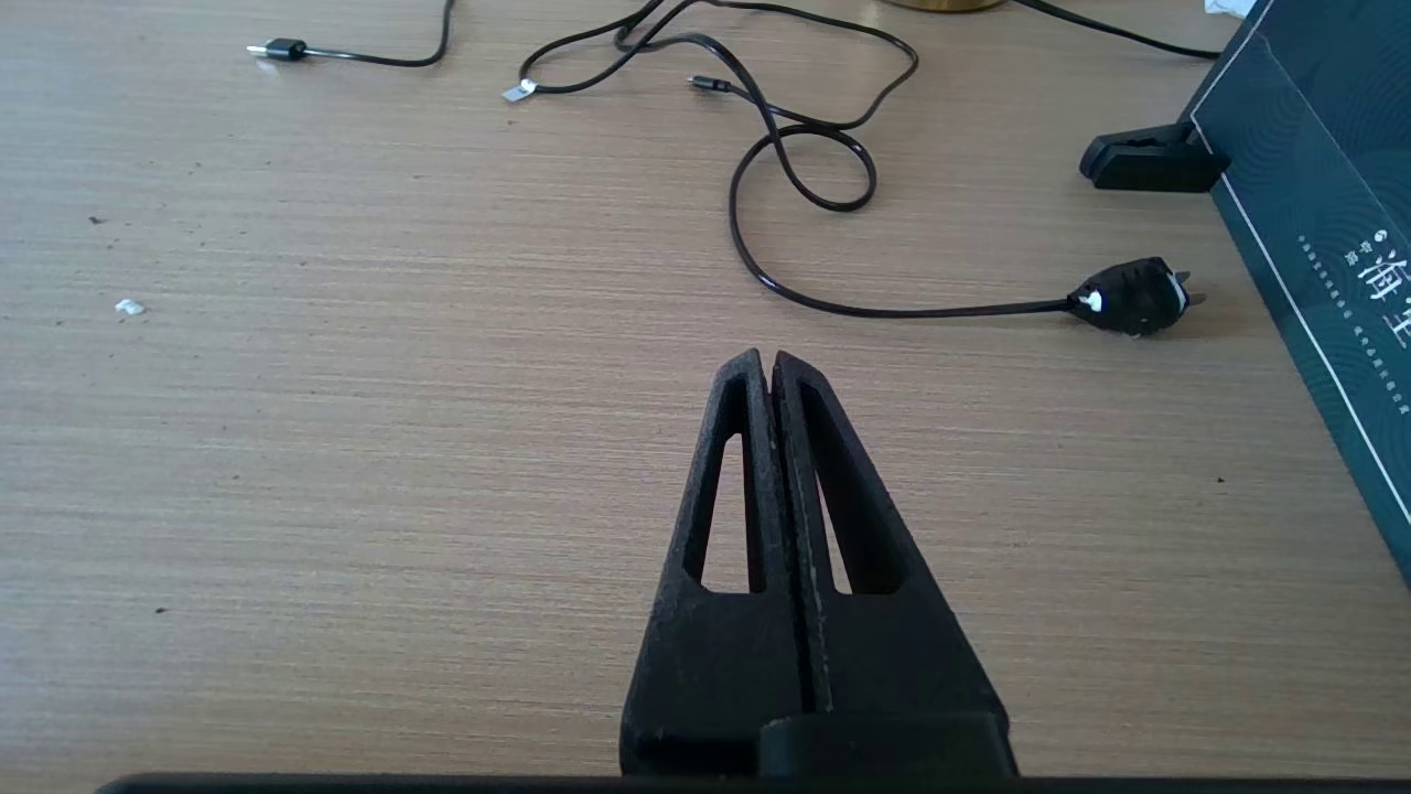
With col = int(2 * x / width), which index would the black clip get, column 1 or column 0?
Column 1.

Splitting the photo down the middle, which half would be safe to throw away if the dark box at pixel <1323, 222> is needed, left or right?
Left.

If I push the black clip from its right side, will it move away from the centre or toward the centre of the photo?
Toward the centre.

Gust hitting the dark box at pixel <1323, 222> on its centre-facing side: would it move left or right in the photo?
Right.

